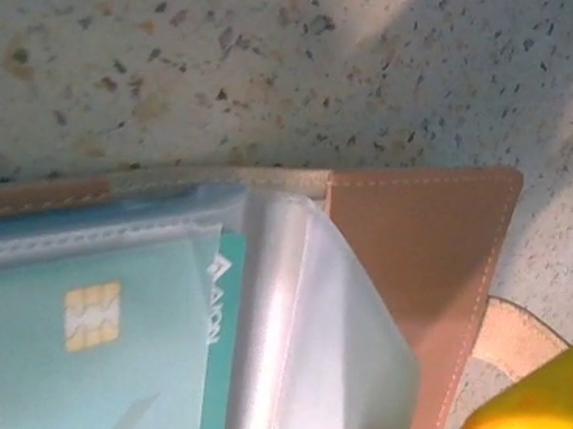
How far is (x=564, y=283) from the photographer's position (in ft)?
0.777

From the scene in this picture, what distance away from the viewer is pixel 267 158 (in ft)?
0.401

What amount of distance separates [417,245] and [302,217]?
4.9 cm

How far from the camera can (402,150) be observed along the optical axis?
0.145 metres

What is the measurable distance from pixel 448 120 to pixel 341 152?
0.114ft

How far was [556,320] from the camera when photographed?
0.247m

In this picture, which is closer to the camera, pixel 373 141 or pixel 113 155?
pixel 113 155

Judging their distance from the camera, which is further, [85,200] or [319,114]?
[319,114]

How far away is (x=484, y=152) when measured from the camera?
0.165 meters

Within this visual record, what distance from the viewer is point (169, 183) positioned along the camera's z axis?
111mm

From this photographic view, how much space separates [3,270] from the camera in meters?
0.086

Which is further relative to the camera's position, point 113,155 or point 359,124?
point 359,124

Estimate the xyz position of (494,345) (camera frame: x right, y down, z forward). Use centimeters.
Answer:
(7.1, 4.5, 20.0)

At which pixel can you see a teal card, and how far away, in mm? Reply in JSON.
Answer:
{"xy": [33, 387], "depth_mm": 95}

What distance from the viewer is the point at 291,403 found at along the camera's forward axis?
0.128m

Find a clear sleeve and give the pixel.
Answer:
(314,323)

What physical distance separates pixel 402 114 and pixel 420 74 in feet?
0.033

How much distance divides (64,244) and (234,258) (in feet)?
0.095

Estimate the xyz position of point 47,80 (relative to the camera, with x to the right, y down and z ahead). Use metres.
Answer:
(-0.034, -0.019, 0.093)
